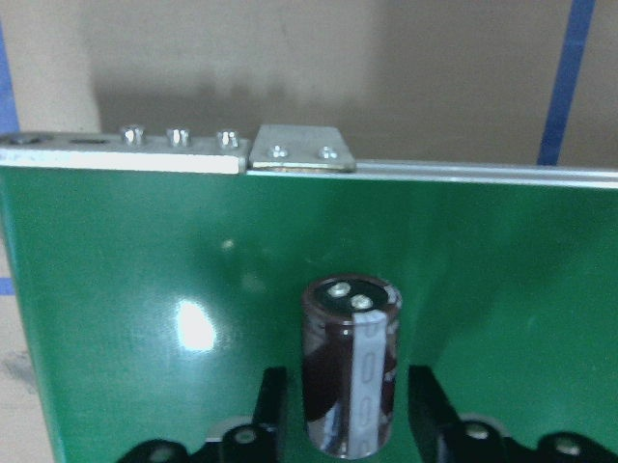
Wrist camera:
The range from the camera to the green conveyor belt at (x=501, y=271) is 15.4 cm.
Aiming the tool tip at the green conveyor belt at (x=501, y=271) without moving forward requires 5.3 cm right and 4.5 cm up.
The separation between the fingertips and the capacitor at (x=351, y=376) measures 3.6 cm.
